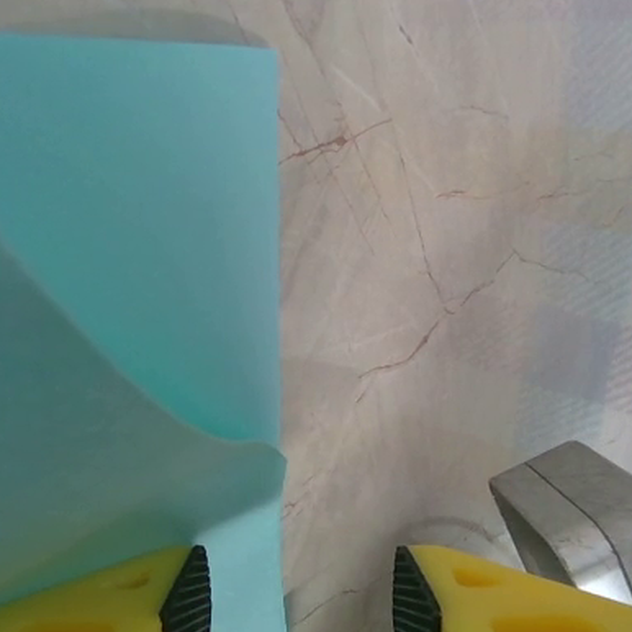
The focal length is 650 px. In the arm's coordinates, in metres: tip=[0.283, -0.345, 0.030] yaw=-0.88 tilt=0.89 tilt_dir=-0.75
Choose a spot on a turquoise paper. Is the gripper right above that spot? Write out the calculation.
Turquoise paper: at (27, 267)
Where the gripper would land: (224, 536)
Error right in the image: about -0.027 m
Error up in the image: about 0.050 m
Image right, in the arm's axes = (cos(yaw), sin(yaw)) = (cos(-0.88), sin(-0.88)) = (0.637, -0.771)
Image up, in the arm's axes = (-sin(yaw), cos(yaw)) = (0.771, 0.637)
Move = error right * image right + error up * image up = -0.027 * (0.637, -0.771) + 0.050 * (0.771, 0.637) = (0.021, 0.053) m
Goal = tip + move = (0.283, -0.345) + (0.021, 0.053) = (0.304, -0.292) m
Distance to move = sqrt(0.021^2 + 0.053^2) = 0.057 m
Lined up (within 0.02 m)? 0.057 >= 0.02, so no
